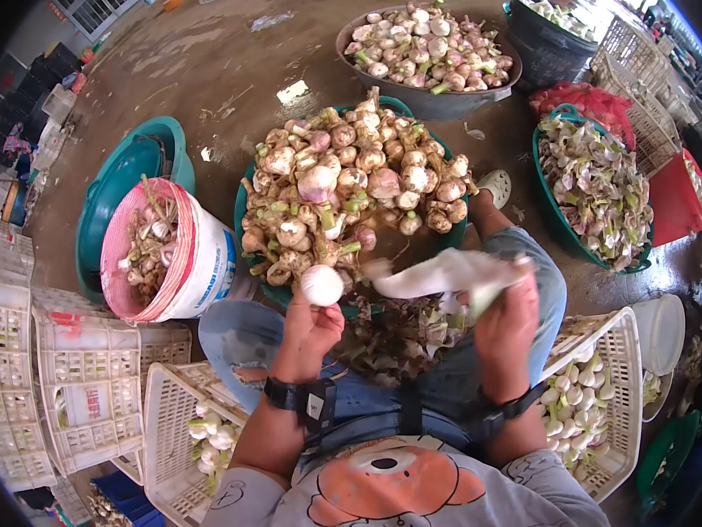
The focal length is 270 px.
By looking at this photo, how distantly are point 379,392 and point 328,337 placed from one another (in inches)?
6.68

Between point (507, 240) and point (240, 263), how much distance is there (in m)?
0.615

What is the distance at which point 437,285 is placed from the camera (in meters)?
0.262

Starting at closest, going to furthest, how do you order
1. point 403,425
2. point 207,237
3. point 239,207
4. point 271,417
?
point 271,417 < point 403,425 < point 207,237 < point 239,207

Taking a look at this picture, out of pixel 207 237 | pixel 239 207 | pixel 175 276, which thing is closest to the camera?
pixel 175 276

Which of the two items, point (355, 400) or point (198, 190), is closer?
point (355, 400)

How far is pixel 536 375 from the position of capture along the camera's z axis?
32.5 centimetres

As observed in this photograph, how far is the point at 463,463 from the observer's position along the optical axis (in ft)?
0.687

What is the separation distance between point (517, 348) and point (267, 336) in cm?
36.3

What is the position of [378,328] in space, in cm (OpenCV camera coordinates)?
(5.9, 13.9, 56.4)

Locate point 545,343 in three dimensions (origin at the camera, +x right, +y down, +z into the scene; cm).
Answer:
(30.0, 12.3, 32.4)

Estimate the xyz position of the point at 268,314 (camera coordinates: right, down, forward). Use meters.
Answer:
(-0.139, 0.086, 0.437)

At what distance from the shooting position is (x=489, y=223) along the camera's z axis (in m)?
0.567

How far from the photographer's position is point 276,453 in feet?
0.877

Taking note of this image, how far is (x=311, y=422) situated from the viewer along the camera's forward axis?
0.940 ft

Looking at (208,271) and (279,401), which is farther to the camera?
(208,271)

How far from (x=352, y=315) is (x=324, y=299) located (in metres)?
0.259

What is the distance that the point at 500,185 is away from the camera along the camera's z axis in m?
0.679

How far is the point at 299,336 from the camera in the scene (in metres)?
0.337

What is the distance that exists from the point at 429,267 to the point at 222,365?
0.367 metres

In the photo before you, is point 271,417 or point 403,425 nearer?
point 271,417

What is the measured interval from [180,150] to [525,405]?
0.993 metres

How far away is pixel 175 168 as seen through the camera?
64.9 centimetres
